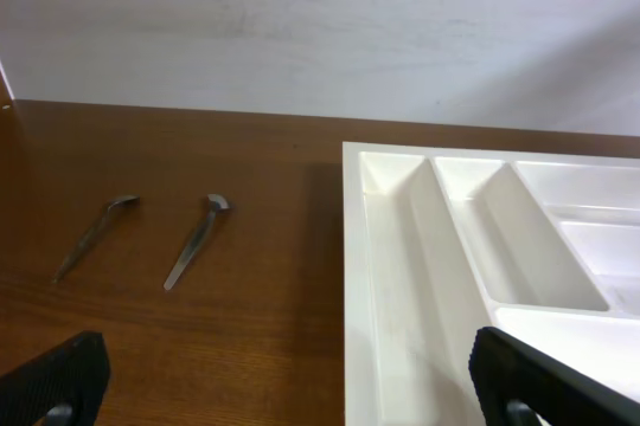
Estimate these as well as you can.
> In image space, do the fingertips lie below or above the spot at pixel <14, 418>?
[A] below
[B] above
B
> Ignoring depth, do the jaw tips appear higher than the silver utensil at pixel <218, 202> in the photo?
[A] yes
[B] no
B
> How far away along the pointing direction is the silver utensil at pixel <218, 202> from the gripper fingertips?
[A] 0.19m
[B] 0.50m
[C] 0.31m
C
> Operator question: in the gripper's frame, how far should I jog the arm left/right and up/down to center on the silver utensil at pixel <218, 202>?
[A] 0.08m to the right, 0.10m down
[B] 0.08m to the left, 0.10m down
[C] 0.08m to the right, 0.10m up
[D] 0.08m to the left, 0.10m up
B
